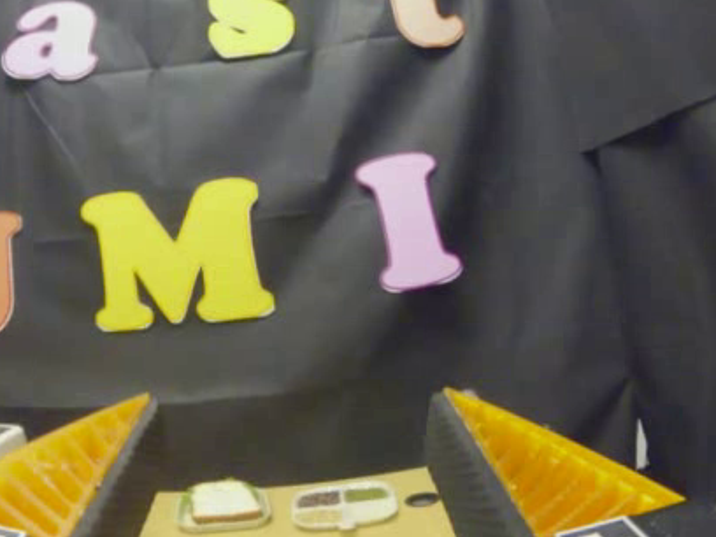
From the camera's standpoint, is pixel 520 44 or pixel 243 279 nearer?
pixel 243 279

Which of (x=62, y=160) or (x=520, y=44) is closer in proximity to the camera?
(x=62, y=160)

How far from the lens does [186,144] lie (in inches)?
44.68

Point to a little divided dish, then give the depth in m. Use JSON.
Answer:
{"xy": [343, 502], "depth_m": 0.844}

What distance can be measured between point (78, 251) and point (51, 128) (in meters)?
0.320

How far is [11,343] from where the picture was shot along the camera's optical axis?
998mm

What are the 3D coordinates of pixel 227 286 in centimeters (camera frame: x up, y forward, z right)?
(-4.6, 111.1, -25.9)

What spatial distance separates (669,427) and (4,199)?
1481 mm

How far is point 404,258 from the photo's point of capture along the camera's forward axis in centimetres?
115.1

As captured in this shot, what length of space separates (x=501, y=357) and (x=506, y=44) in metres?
0.832

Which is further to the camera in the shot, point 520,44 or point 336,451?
point 520,44

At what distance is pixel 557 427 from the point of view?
1.113m

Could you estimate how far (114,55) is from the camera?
1133 millimetres

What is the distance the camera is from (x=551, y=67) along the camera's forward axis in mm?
1239

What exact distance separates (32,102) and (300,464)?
3.487 ft

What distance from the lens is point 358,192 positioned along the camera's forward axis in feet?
3.857

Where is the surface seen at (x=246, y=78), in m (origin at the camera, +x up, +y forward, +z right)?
(0.478, 1.172, -0.244)

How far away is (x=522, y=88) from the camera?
1.232 meters
